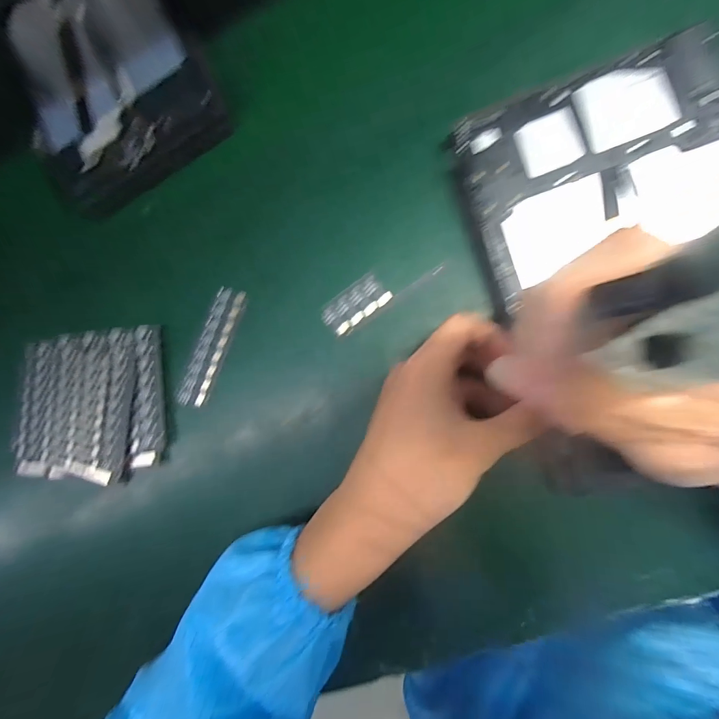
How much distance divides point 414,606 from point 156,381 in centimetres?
26.2

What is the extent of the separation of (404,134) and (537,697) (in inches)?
21.76

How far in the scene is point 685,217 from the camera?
20.8cm

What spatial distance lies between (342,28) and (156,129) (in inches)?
9.52

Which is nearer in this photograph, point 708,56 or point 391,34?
point 708,56

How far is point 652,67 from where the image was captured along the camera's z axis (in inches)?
8.81

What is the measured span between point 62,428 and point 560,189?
41.6 cm

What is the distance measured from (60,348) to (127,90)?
21.4 centimetres

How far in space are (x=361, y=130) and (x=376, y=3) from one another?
120mm

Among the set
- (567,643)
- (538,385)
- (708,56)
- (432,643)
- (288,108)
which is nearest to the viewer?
(538,385)

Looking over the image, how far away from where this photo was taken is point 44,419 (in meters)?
0.322

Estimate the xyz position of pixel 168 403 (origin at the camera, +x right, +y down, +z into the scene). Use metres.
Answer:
(-0.154, 0.036, 0.309)

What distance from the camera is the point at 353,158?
1.416 feet

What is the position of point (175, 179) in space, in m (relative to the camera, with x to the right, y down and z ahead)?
(-0.160, -0.157, 0.333)

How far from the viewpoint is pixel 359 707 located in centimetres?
68.4

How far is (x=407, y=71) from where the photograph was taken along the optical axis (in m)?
0.432

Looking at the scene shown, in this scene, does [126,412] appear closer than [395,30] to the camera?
Yes

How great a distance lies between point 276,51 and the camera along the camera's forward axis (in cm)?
36.7

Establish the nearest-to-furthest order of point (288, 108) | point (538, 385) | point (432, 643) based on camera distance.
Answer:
point (538, 385), point (432, 643), point (288, 108)

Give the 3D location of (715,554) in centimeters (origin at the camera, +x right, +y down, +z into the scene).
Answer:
(24.0, 13.1, 25.7)

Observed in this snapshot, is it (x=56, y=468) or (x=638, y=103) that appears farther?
(x=56, y=468)

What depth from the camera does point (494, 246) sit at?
240 millimetres

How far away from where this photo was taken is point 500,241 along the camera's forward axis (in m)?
0.240
